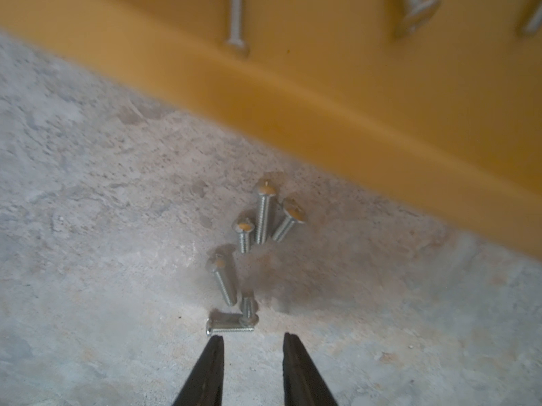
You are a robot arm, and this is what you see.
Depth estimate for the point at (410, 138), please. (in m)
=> 0.089 m.
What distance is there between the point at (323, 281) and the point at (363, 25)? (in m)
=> 0.091 m.
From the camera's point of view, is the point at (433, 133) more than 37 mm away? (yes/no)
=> Yes.
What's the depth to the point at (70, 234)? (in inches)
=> 3.7 in.
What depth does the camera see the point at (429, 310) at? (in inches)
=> 4.4 in.
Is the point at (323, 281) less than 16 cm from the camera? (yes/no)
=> Yes.
